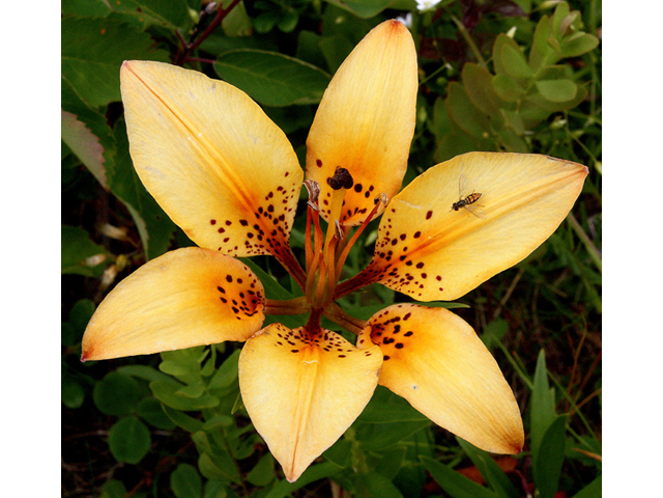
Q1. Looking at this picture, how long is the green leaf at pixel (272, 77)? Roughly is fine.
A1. 0.03 m or so.

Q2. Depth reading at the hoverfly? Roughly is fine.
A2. Around 0.16 m.

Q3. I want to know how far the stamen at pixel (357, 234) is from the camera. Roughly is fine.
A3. I'd estimate 0.17 m.

